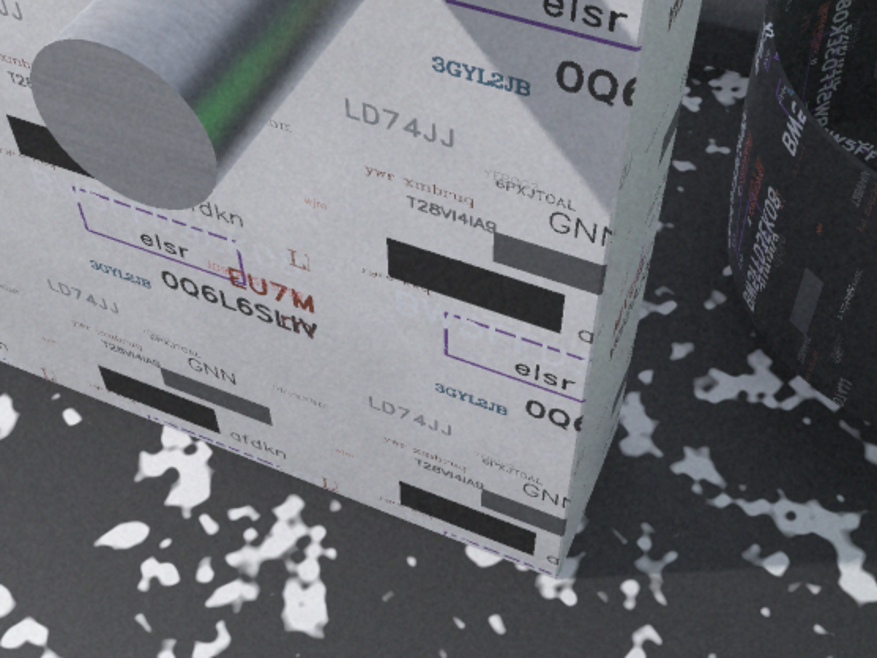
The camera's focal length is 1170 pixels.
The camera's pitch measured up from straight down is 38°.
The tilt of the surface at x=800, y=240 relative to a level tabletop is 88°.
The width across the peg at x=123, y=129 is 18 millimetres.
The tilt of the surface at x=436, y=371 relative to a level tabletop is 90°.
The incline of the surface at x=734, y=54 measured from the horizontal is 90°.
